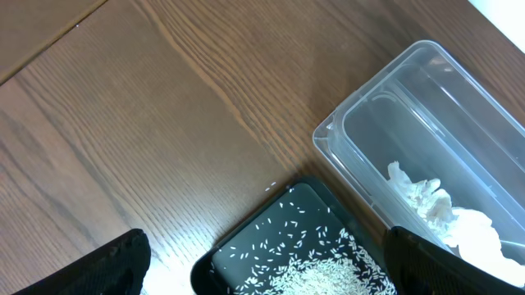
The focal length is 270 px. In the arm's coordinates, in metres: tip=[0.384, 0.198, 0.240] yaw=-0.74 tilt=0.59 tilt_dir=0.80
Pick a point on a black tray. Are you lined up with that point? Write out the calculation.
Black tray: pixel (305, 208)
Going straight down, the gripper lands at: (258, 198)
Gap right in the image ≈ 0.058 m
Gap up in the image ≈ -0.012 m
Image right, in the arm's axes = (cos(yaw), sin(yaw)) = (cos(-0.74), sin(-0.74)) = (0.738, -0.674)
Image up, in the arm's axes = (-sin(yaw), cos(yaw)) = (0.674, 0.738)
Move = gap right * image right + gap up * image up = 0.058 * (0.738, -0.674) + (-0.012) * (0.674, 0.738) = (0.035, -0.048) m
Goal = tip + move = (0.384, 0.198) + (0.035, -0.048) = (0.419, 0.150) m
Length of the move = sqrt(0.035^2 + (-0.048)^2) = 0.059 m
Lined up (within 0.02 m)? 0.059 >= 0.02, so no
